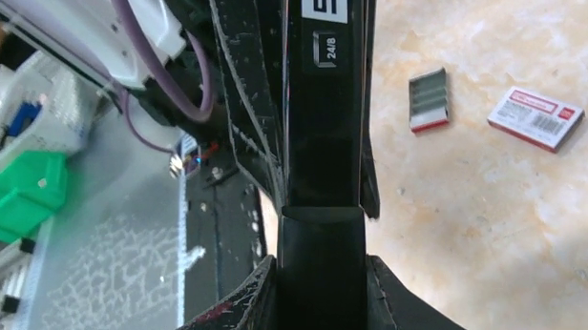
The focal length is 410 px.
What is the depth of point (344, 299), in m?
0.122
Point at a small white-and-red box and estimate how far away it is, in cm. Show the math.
Location: (530, 115)
Opposite edges: (499, 101), (571, 132)
Size in pixels = sqrt((571 - 499)^2 + (132 - 101)^2) = 78 px
Real size ≈ 6.9 cm
Depth = focal length * real size / size in pixels = 410 * 6.9 / 78 = 36.3 cm
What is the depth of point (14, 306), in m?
0.704
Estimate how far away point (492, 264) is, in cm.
32.7
